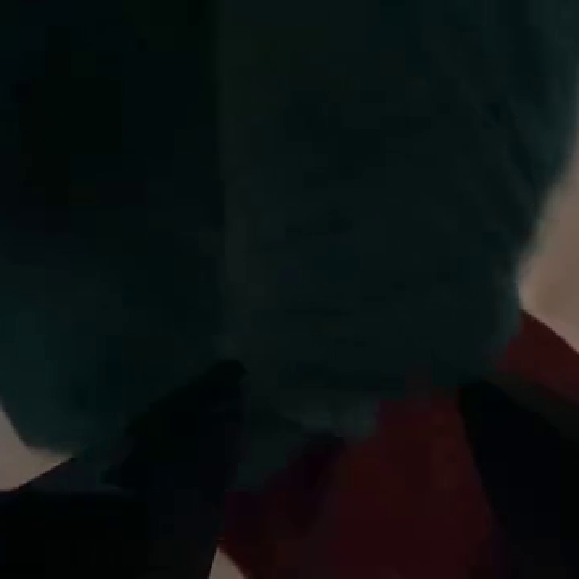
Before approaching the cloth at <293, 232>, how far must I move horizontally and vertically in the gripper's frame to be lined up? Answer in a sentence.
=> It's 1.3 cm to the left and 2.8 cm up.
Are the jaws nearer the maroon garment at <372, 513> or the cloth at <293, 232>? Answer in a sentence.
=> That's the cloth.
